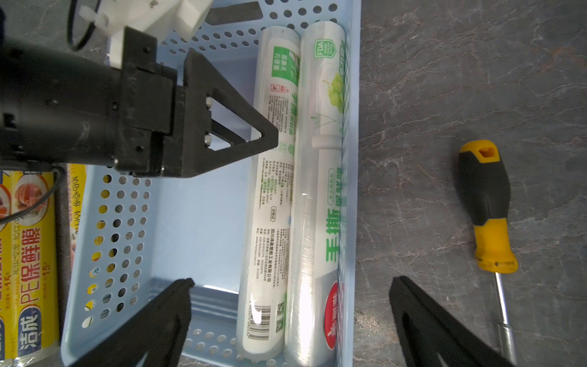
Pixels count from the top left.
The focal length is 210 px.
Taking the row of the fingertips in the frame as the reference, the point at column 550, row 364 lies below it.
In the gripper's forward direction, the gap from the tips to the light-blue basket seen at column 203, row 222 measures 5.8 inches.
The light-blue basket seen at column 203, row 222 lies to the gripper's left.
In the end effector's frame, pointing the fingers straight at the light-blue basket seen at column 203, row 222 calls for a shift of 4.4 inches to the left and 3.0 inches down.
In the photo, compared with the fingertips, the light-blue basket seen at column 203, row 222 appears higher.
